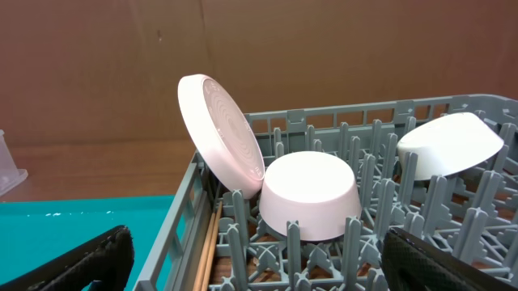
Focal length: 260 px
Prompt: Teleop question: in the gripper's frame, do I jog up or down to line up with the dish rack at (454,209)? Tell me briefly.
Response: Move down.

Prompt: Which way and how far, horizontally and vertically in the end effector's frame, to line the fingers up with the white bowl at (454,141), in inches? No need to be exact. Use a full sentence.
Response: Move the gripper 9 in to the right and 2 in down.

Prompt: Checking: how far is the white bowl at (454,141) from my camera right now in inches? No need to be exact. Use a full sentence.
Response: From where the picture was taken, the white bowl at (454,141) is about 12 in away.

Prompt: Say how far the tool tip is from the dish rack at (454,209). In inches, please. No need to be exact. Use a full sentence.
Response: Measured at the fingertips, my distance to the dish rack at (454,209) is 14 in.

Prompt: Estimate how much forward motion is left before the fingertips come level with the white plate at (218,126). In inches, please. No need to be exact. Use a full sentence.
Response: Moving straight along its axis, the tool tip reaches the level of the white plate at (218,126) after 8 in.

